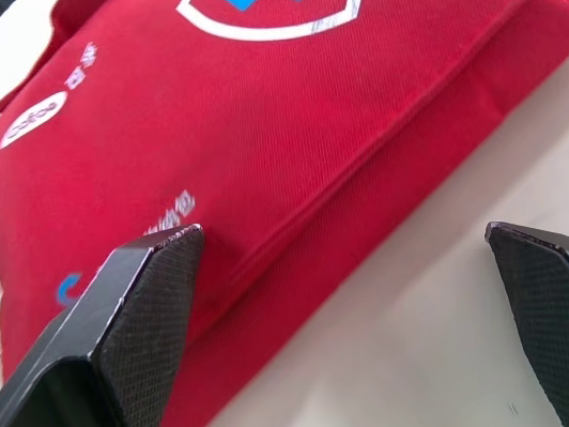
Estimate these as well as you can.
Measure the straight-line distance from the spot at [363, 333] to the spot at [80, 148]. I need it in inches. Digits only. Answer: 4.1
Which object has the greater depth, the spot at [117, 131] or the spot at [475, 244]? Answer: spot at [117, 131]
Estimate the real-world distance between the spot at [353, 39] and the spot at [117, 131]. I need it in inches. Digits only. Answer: 3.0
